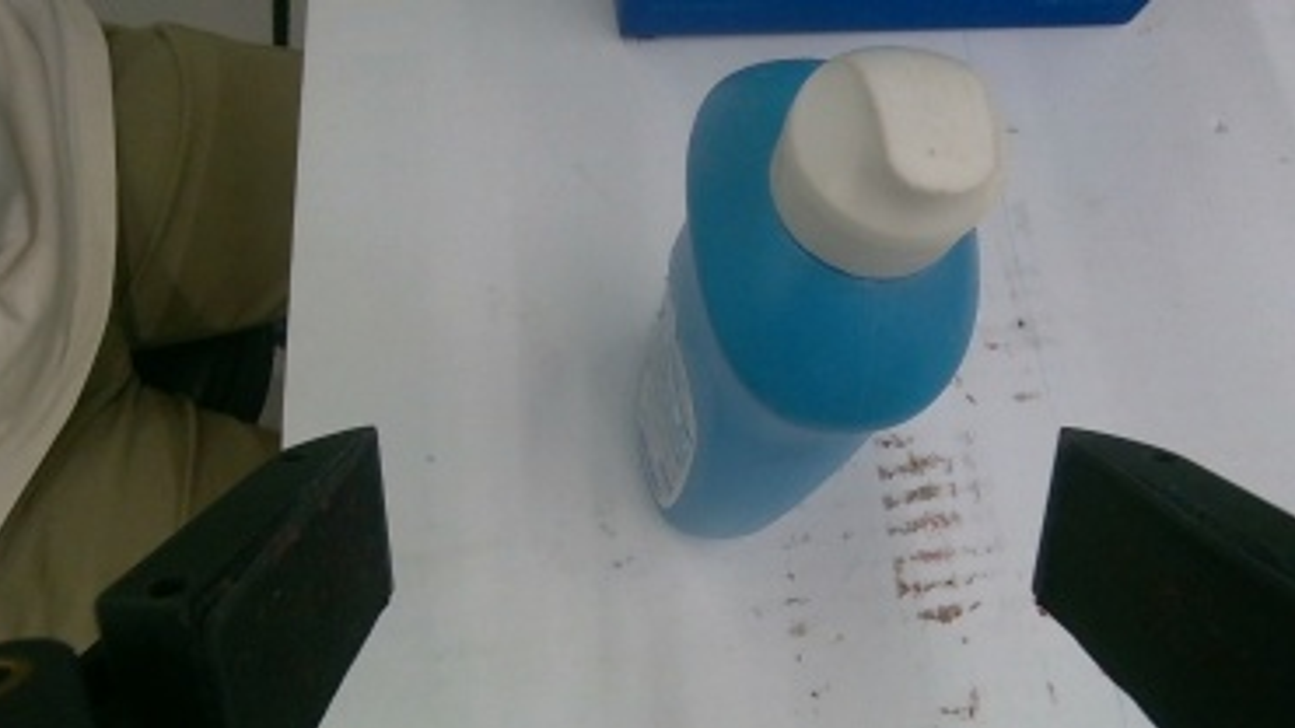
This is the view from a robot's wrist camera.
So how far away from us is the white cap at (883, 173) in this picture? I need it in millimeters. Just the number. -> 99
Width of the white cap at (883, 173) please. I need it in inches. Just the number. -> 1.2
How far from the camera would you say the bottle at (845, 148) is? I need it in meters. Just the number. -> 0.103
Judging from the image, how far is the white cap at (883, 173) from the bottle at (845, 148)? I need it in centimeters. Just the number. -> 0.7
